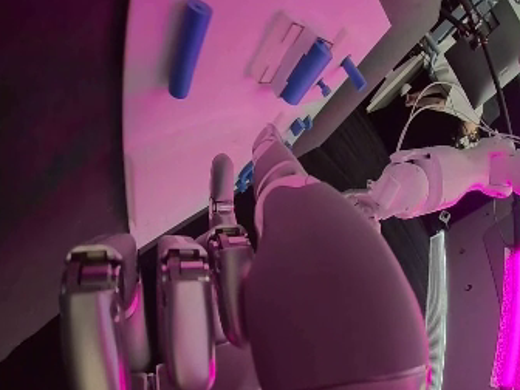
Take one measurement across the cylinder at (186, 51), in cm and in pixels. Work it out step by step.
Physical span: about 4.7 cm
Endpoints: (174, 96), (200, 0)
Span in the image = sqrt((200 - 174)^2 + (96 - 0)^2) = 99 px
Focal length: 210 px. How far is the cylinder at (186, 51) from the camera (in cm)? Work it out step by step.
Depth = focal length * physical span / span in the image = 210 * 4.7 / 99 = 10.0 cm
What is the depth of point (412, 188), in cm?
32.0
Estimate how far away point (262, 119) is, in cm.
25.9
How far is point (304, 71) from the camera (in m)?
0.174
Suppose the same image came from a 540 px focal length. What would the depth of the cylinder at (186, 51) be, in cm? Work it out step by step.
Depth = focal length * physical span / span in the image = 540 * 4.7 / 99 = 25.6 cm
